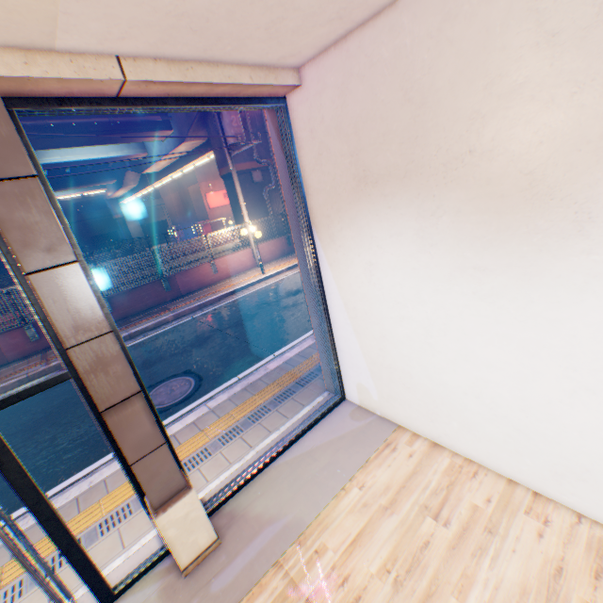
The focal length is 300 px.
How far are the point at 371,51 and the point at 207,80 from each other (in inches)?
55.7

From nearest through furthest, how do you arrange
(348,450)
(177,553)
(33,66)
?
(33,66)
(177,553)
(348,450)

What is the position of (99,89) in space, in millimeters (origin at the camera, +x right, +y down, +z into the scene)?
(-1512, -1583, 2256)

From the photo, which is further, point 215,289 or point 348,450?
point 215,289

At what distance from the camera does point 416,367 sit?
3.53 meters

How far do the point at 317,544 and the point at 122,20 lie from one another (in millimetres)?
4426

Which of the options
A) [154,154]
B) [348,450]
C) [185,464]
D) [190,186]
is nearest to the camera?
[348,450]

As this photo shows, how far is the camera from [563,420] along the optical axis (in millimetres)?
2553

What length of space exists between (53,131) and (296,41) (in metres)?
17.2

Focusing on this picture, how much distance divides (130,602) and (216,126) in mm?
17150

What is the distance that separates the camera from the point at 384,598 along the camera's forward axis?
250 centimetres

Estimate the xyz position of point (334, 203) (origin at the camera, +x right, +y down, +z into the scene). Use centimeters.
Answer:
(39, -113, 349)

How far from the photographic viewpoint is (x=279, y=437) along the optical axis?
4.39m

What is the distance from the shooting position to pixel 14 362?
9875 millimetres

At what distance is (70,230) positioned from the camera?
2.34 metres

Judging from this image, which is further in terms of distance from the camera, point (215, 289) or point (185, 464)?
point (215, 289)

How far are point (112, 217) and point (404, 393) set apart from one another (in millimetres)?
55545

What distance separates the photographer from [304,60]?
9.72 feet

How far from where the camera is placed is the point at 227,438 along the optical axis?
4.60m

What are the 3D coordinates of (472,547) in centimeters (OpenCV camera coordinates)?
(153, 220, 269)

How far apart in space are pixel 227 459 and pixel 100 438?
3064 mm

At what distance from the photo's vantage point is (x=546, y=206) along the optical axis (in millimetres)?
2098
